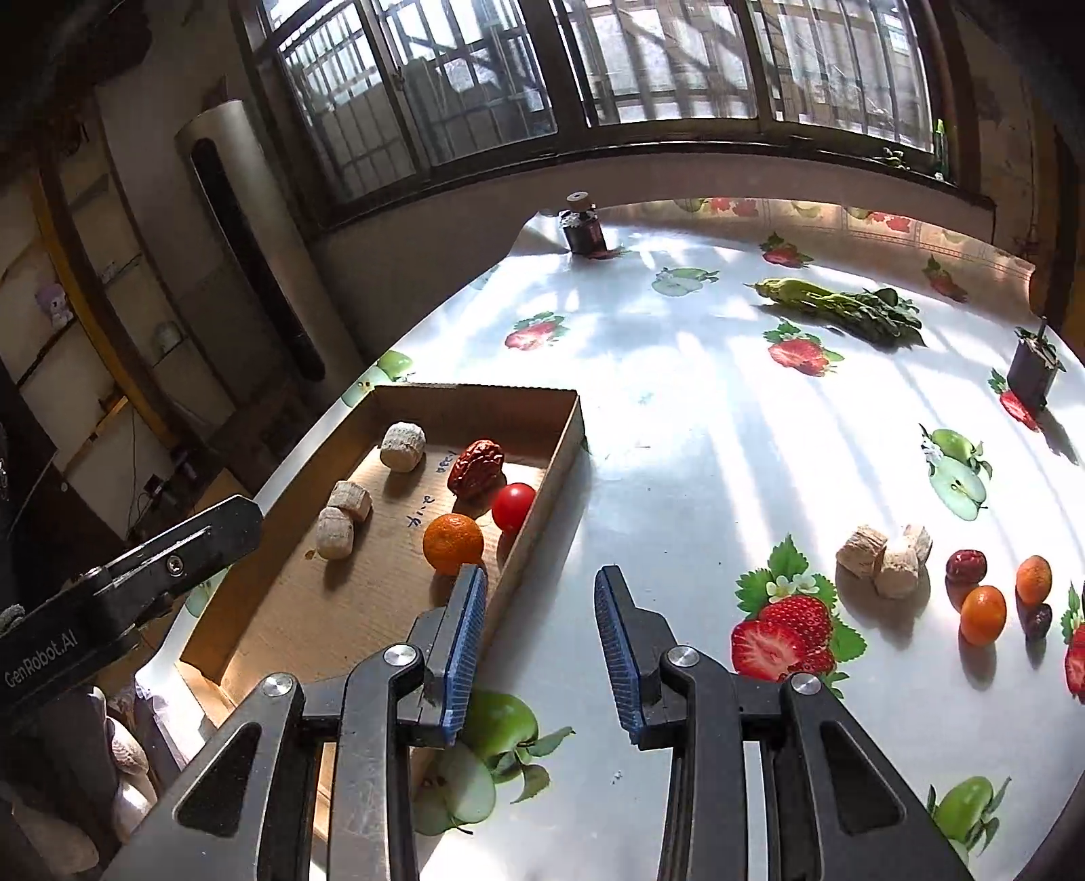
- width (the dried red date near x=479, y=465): 0.028 m
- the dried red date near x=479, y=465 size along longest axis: 0.044 m
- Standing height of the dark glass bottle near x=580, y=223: 0.088 m
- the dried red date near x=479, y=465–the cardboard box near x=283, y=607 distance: 0.184 m
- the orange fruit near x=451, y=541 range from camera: 0.227 m
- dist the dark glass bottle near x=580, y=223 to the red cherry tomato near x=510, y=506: 0.497 m
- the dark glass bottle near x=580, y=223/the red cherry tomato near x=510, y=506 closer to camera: the red cherry tomato
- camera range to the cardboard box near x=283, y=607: 0.255 m
